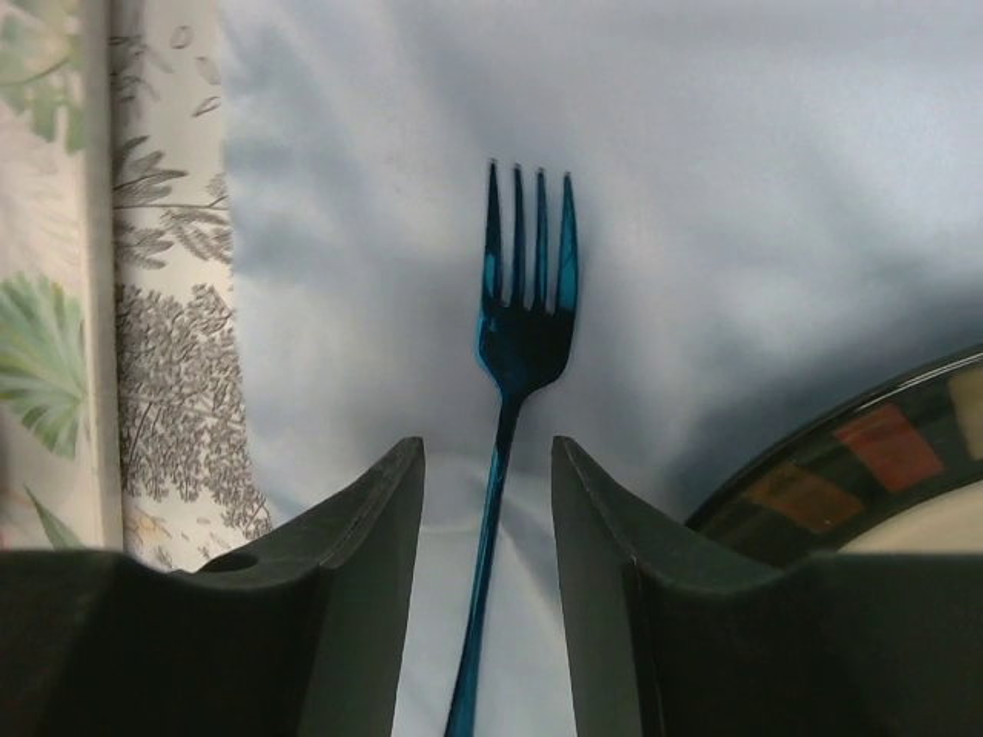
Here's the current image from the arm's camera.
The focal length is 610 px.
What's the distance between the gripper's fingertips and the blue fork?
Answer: 3.1 cm
